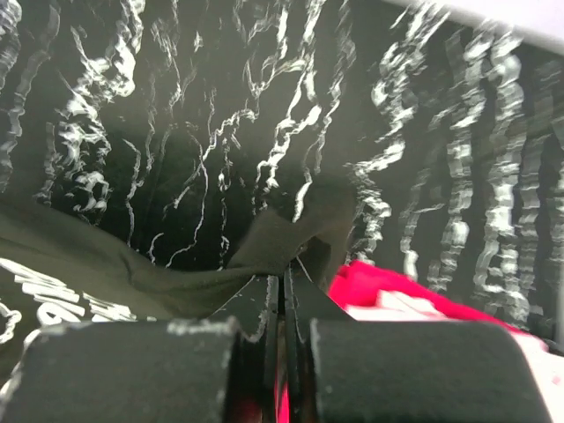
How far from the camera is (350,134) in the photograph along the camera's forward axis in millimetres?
409

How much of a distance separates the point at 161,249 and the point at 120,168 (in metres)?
0.099

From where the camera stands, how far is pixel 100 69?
38.1 centimetres

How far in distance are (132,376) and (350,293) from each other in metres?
0.323

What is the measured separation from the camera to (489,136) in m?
0.431

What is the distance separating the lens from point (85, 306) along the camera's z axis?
13.10 inches

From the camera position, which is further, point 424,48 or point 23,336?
point 424,48

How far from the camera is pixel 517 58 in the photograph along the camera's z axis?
0.448m

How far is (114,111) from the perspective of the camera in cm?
37.8

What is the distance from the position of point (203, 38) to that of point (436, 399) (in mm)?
445

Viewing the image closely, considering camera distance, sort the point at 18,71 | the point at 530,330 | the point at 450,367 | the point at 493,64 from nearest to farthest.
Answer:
the point at 450,367 < the point at 18,71 < the point at 530,330 < the point at 493,64

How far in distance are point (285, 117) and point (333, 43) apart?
0.113 m

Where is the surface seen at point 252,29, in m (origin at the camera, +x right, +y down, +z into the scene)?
(-0.039, -0.221, 0.408)

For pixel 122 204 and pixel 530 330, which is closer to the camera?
pixel 122 204

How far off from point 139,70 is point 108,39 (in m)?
0.050

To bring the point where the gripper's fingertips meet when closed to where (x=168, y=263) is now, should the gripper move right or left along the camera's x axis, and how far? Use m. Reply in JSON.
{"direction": "left", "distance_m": 0.123}

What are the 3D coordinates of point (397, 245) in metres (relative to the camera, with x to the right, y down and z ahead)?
(0.131, 0.035, 0.402)

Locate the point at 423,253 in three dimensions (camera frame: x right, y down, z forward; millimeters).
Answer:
(162, 45, 404)

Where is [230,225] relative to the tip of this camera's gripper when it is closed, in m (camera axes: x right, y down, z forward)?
(-0.059, -0.009, 0.232)

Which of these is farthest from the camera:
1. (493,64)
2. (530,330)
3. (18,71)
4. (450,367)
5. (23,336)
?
(493,64)

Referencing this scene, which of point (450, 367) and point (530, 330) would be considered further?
point (530, 330)

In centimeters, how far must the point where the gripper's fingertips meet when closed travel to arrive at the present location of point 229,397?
11.1

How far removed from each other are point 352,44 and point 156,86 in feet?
0.784

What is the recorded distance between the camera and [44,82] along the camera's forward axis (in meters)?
0.373

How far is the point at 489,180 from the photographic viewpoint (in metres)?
0.425

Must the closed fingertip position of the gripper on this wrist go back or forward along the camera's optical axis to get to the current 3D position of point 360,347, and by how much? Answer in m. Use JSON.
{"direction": "back", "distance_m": 0.117}

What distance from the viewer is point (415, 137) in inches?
16.48
